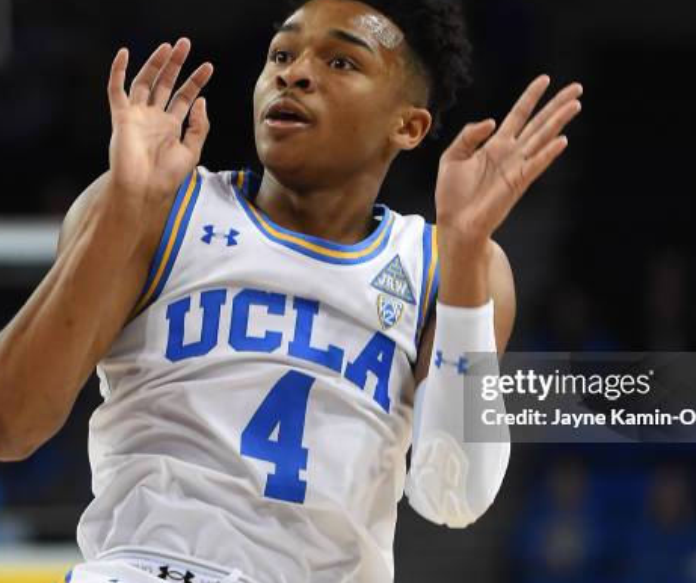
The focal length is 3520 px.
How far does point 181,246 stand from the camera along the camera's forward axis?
6643 millimetres

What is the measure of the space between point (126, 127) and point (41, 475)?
9811 mm

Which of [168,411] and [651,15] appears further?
[651,15]

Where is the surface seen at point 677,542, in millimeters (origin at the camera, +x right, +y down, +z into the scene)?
(1648, 1259, 17603)

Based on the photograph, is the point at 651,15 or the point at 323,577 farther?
the point at 651,15

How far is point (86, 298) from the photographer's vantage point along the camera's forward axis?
604 cm

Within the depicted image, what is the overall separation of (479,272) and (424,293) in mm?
599

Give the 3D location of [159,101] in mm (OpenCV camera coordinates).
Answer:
(-344, -346, 6419)

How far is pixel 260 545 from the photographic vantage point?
643 cm

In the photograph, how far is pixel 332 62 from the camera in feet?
22.9

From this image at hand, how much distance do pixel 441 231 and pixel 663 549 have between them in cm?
1134

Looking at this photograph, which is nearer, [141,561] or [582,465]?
[141,561]

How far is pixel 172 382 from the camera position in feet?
21.4

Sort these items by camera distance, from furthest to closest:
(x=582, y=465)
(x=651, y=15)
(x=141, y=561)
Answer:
(x=651, y=15)
(x=582, y=465)
(x=141, y=561)

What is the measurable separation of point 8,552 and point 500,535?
296 inches

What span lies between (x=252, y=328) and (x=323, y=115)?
0.53 meters

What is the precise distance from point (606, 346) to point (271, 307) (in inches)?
475

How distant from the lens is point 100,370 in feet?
21.9

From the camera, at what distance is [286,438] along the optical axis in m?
6.51

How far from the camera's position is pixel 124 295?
641cm

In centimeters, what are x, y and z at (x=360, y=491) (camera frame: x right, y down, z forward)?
(2, 38, 667)

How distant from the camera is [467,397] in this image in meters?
6.58

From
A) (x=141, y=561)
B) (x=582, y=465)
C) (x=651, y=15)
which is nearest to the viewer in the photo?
(x=141, y=561)
